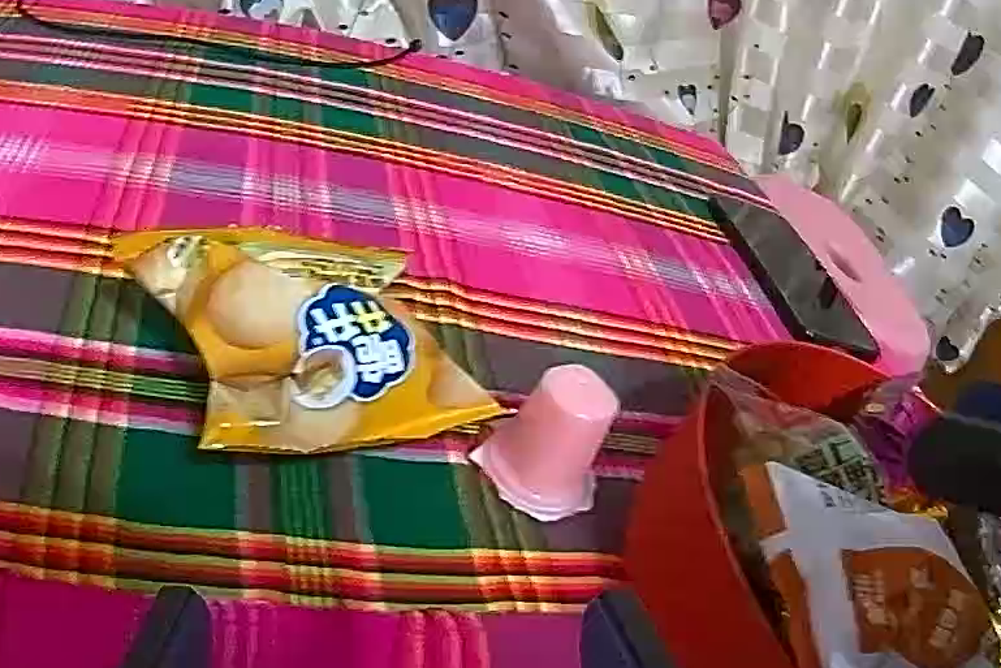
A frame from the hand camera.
Along whichever side is longest, how long is the pink jelly cup?
A: 227mm
B: 109mm
C: 52mm
Answer: C: 52mm
Before I do anything, I need to know how wide the pink jelly cup is.
A: 77mm
B: 36mm
Answer: B: 36mm
Estimate the distance that separates the yellow snack bag at (292,343) and the pink jelly cup at (552,434).
A: 181mm
B: 89mm
Answer: B: 89mm
